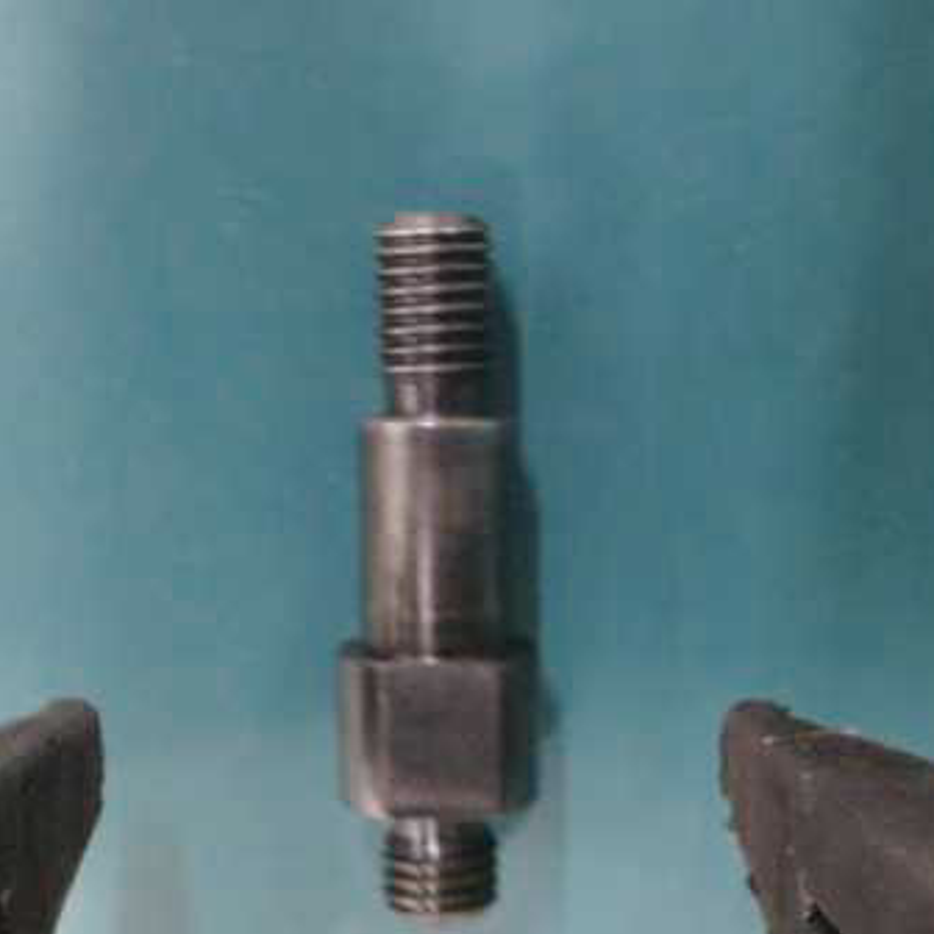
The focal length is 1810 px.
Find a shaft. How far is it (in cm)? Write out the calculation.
Pixel: (432, 557)
Edges: (439, 215), (439, 913)
Span in the image = 913 - 215 = 698 px
Real span ~ 5.7 cm
Distance = focal length * real span / span in the image = 1810 * 5.7 / 698 = 14.8 cm
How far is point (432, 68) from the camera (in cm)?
14.4
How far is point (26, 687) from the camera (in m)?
0.158
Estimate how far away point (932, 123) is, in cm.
14.5
